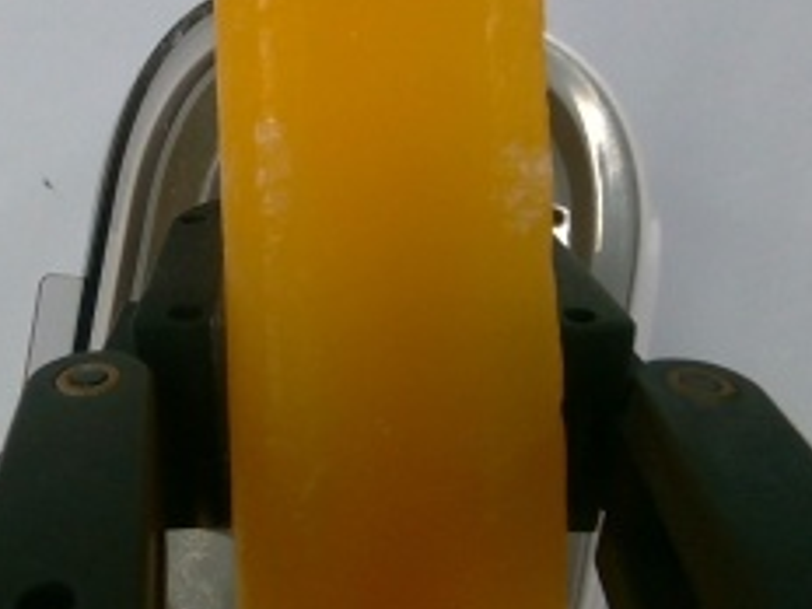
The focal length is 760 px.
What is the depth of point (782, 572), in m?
0.053
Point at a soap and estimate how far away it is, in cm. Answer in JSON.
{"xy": [390, 309], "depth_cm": 7.5}
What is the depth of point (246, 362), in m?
0.077
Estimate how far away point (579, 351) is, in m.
0.081
